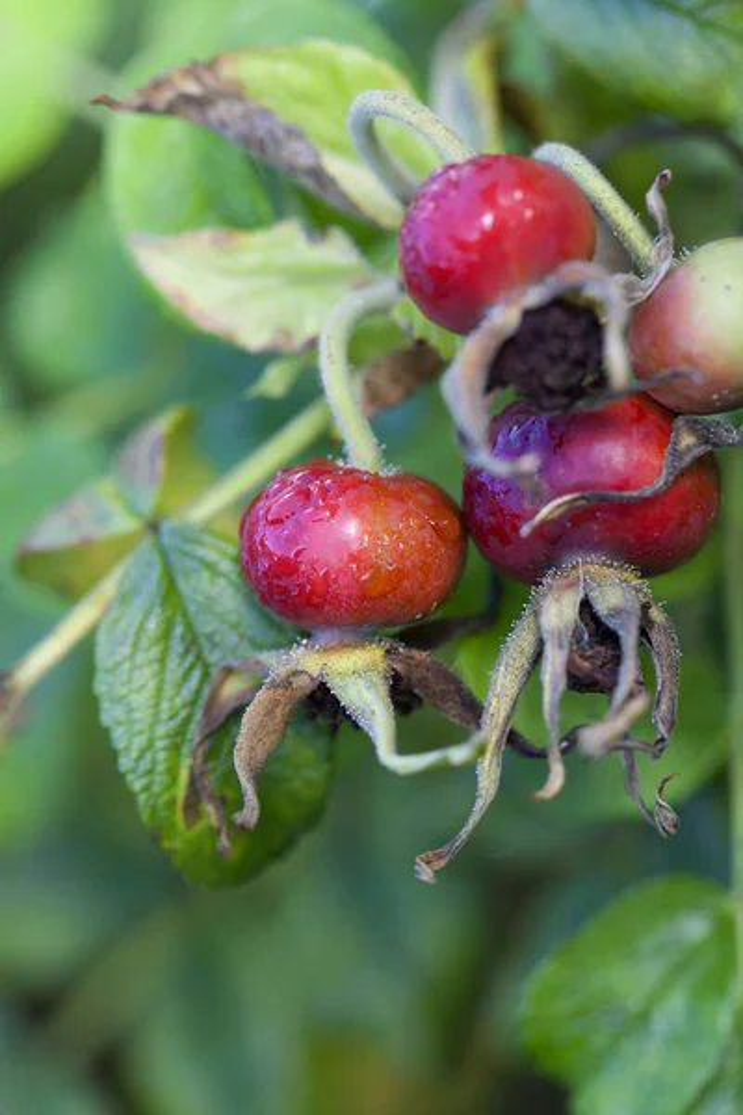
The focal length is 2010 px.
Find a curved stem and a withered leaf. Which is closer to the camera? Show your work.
Curved stem: at (342, 370), depth: about 18.3 cm
Withered leaf: at (290, 114), depth: about 20.7 cm
Comparison: 18.3 < 20.7
Answer: curved stem
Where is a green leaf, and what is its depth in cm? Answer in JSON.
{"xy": [168, 697], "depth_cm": 19.5}
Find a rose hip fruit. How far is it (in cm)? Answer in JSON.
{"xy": [586, 469], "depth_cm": 16.6}
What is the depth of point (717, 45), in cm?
20.7
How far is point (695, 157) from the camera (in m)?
0.247
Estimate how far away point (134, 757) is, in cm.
19.5
